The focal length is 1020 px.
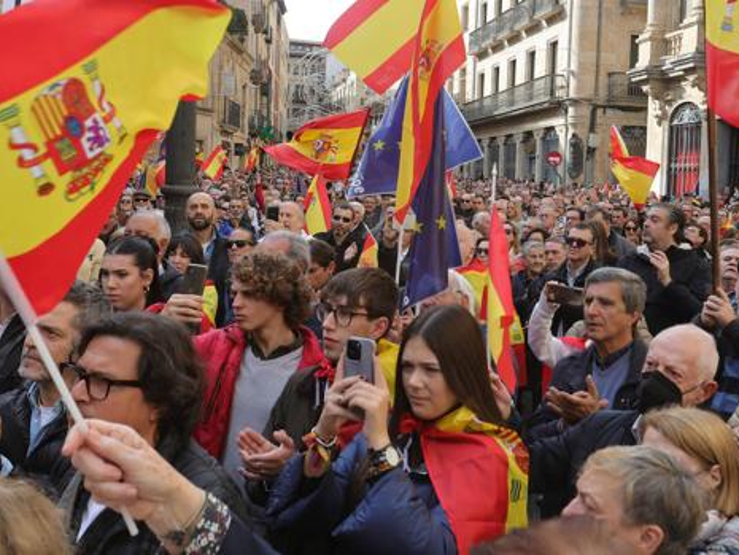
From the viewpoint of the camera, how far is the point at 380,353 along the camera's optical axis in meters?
3.70

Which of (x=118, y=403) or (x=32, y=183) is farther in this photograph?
(x=118, y=403)

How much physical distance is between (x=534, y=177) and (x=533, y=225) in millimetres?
32166

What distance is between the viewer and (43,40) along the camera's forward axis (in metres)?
2.32

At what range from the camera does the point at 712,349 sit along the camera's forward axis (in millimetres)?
3685

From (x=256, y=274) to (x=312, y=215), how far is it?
20.8 feet

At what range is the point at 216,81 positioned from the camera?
39.7 meters

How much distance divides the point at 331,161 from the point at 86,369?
8.03 metres

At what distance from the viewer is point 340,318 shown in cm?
375

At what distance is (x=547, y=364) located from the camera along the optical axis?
18.1ft

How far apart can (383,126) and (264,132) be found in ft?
149

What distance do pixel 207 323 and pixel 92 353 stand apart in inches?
91.6

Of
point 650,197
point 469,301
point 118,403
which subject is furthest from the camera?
point 650,197

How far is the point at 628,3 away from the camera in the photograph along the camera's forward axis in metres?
36.6

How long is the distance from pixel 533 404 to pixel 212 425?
319 cm

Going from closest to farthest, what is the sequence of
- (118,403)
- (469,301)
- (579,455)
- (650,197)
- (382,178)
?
1. (118,403)
2. (579,455)
3. (469,301)
4. (382,178)
5. (650,197)

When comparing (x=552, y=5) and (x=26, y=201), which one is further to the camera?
(x=552, y=5)

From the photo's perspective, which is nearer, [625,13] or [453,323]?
[453,323]

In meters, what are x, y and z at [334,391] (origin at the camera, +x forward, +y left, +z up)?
(2.70, 0.09, -0.30)

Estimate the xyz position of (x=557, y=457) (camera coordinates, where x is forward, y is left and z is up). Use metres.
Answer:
(3.60, -0.67, -0.64)

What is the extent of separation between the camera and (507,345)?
476 centimetres

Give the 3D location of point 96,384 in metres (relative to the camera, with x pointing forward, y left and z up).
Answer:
(2.59, 0.68, -0.27)

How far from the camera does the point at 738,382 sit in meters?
4.77
